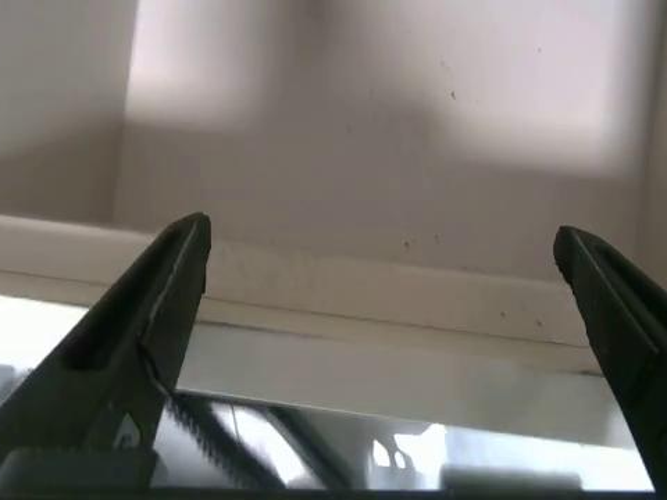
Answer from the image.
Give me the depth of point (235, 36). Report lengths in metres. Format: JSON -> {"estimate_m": 0.292}
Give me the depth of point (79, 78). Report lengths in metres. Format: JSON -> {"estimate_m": 0.257}
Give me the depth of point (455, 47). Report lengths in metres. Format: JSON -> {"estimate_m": 0.283}
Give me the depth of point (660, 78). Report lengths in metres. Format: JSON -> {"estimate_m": 0.269}
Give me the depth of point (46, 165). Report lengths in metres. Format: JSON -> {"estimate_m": 0.239}
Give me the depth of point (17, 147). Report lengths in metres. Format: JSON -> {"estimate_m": 0.223}
